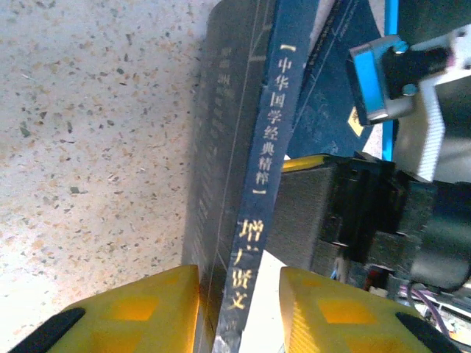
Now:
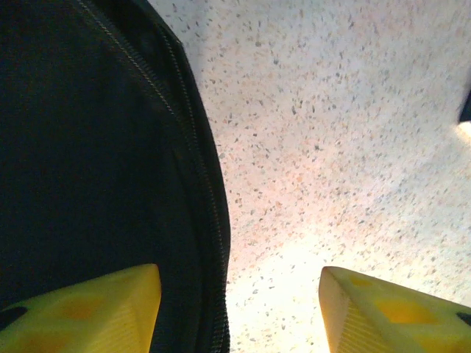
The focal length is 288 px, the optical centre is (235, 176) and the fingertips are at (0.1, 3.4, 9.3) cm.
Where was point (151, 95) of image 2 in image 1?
out of view
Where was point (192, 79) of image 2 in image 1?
out of view
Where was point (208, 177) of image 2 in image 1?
out of view
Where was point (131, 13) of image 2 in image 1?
out of view
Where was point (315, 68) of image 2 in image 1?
[76, 55]
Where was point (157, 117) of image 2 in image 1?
out of view
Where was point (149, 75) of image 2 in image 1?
out of view
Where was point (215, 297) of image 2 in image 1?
out of view
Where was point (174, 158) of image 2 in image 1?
out of view
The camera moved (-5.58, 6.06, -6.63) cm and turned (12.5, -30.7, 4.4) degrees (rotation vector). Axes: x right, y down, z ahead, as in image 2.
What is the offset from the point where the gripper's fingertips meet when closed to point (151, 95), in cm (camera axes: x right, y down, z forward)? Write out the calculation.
Match in image 1: out of view, so can't triangulate
Depth ~ 11.6 cm
Right of the camera = (x - centre x) * depth / focal length = (151 - 235) * 11.6 / 288 = -3.4 cm
Down from the camera = (y - centre y) * depth / focal length = (95 - 176) * 11.6 / 288 = -3.3 cm
From the fingertips = (right, down, depth) - fingertips = (-3.4, -3.3, 11.6) - (0.1, 3.4, 9.3) = (-3.5, -6.7, 2.3) cm
Between the fingers? no
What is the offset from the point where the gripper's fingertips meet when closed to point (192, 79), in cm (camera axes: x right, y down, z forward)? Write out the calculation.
Match in image 1: out of view, so can't triangulate
Depth ~ 11.6 cm
Right of the camera = (x - centre x) * depth / focal length = (192 - 235) * 11.6 / 288 = -1.7 cm
Down from the camera = (y - centre y) * depth / focal length = (79 - 176) * 11.6 / 288 = -3.9 cm
From the fingertips = (right, down, depth) - fingertips = (-1.7, -3.9, 11.6) - (0.1, 3.4, 9.3) = (-1.8, -7.3, 2.3) cm
Between the fingers? no
